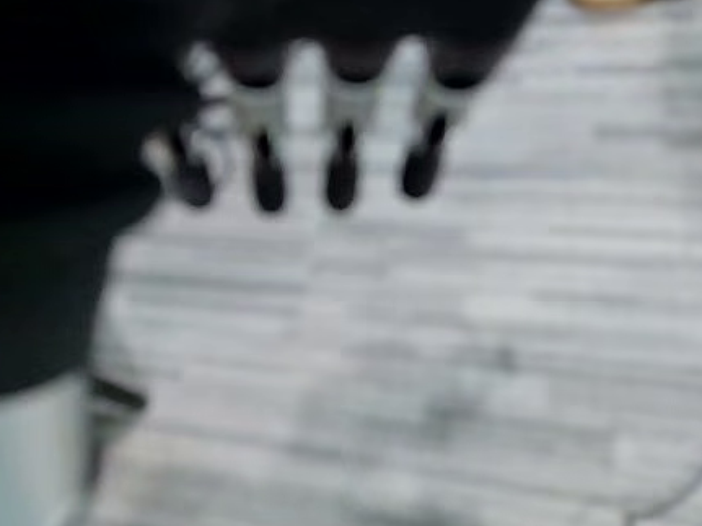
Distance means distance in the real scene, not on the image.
[request] Between the spot at pixel 670,499 and the spot at pixel 642,2, what's the distance?
[reply] Roughly 73.0 centimetres.
[request] Tell me whether the spot at pixel 642,2 is closer to the camera than the spot at pixel 549,461.
[reply] No.
[request] Of the two, the spot at pixel 693,46 and the spot at pixel 157,424, which is closest to the camera?
[reply] the spot at pixel 157,424
[request] Find which of the spot at pixel 670,499 and the spot at pixel 468,261 lies farther from the camera.
[reply] The farther one is the spot at pixel 468,261.
[request] Give the depth of the spot at pixel 618,46 relative to the camera.
[reply] The depth is 83.1 centimetres.
[request] Calculate the distance from the spot at pixel 468,261 to the spot at pixel 693,46.
[reply] The distance is about 47.2 centimetres.
